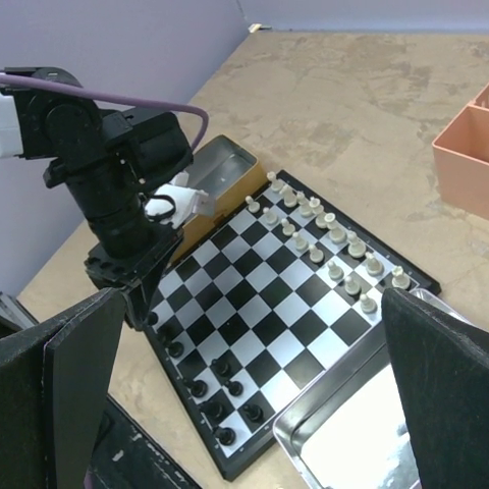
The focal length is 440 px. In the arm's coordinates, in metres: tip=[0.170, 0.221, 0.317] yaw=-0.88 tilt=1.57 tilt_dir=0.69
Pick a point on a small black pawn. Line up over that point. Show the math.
Small black pawn: pixel (224, 435)
Where the gripper would land: (402, 476)
Error right in the image ~ -0.160 m
Error up in the image ~ 0.048 m
Image right, in the arm's axes = (cos(yaw), sin(yaw)) = (cos(-0.88), sin(-0.88)) = (0.637, -0.771)
Image up, in the arm's axes = (-sin(yaw), cos(yaw)) = (0.771, 0.637)
Move = error right * image right + error up * image up = -0.160 * (0.637, -0.771) + 0.048 * (0.771, 0.637) = (-0.065, 0.154) m
Goal = tip + move = (0.170, 0.221) + (-0.065, 0.154) = (0.105, 0.375) m
Length of the move = sqrt((-0.065)**2 + 0.154**2) = 0.167 m
Lined up before moving (within 0.02 m)? 0.167 >= 0.02, so no
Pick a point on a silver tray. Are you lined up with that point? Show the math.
Silver tray: pixel (341, 435)
Where the gripper would land: (402, 476)
Error right in the image ~ -0.049 m
Error up in the image ~ 0.040 m
Image right, in the arm's axes = (cos(yaw), sin(yaw)) = (cos(-0.88), sin(-0.88)) = (0.637, -0.771)
Image up, in the arm's axes = (-sin(yaw), cos(yaw)) = (0.771, 0.637)
Move = error right * image right + error up * image up = -0.049 * (0.637, -0.771) + 0.040 * (0.771, 0.637) = (0.000, 0.063) m
Goal = tip + move = (0.170, 0.221) + (0.000, 0.063) = (0.170, 0.284) m
Length of the move = sqrt(0.000**2 + 0.063**2) = 0.063 m
Lined up (within 0.02 m)? 0.063 >= 0.02, so no
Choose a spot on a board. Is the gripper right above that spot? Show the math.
Board: pixel (252, 310)
Where the gripper would land: (402, 476)
Error right in the image ~ -0.133 m
Error up in the image ~ 0.185 m
Image right, in the arm's axes = (cos(yaw), sin(yaw)) = (cos(-0.88), sin(-0.88)) = (0.637, -0.771)
Image up, in the arm's axes = (-sin(yaw), cos(yaw)) = (0.771, 0.637)
Move = error right * image right + error up * image up = -0.133 * (0.637, -0.771) + 0.185 * (0.771, 0.637) = (0.058, 0.220) m
Goal = tip + move = (0.170, 0.221) + (0.058, 0.220) = (0.228, 0.441) m
Length of the move = sqrt(0.058**2 + 0.220**2) = 0.228 m
Lined up (within 0.02 m)? 0.228 >= 0.02, so no
